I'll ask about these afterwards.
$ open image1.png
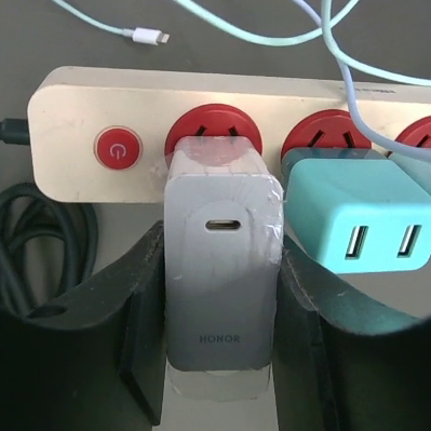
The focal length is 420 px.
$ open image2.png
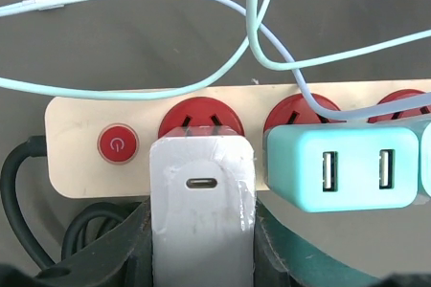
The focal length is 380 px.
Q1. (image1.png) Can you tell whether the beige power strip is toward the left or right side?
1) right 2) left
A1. 1

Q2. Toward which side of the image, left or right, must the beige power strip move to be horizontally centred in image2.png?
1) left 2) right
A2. 2

